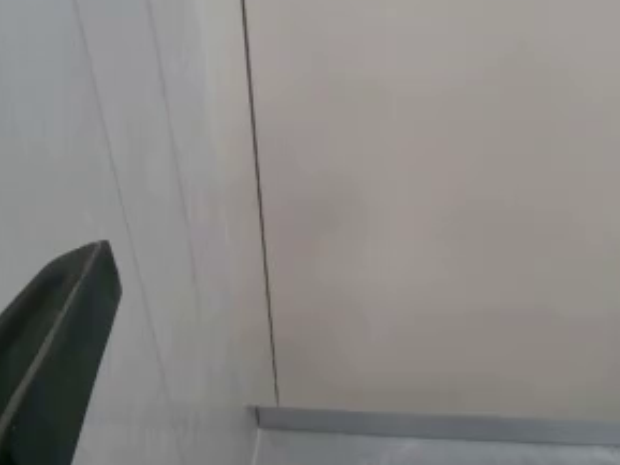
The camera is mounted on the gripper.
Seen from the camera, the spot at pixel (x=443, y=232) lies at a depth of 679 millimeters.
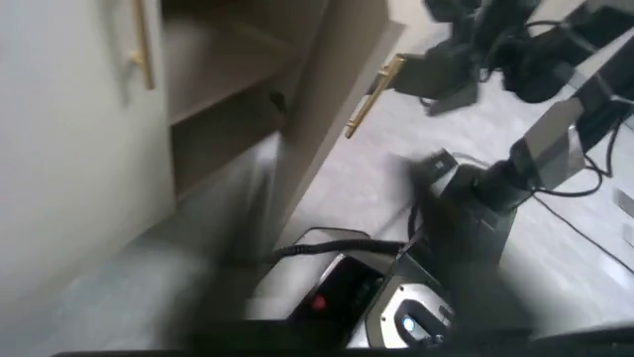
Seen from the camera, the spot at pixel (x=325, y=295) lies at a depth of 686 millimeters.
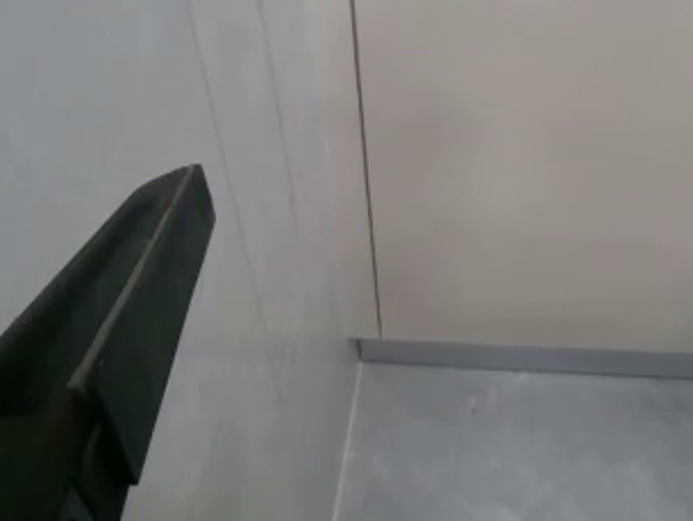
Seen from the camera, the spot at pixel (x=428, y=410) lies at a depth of 877 millimeters.
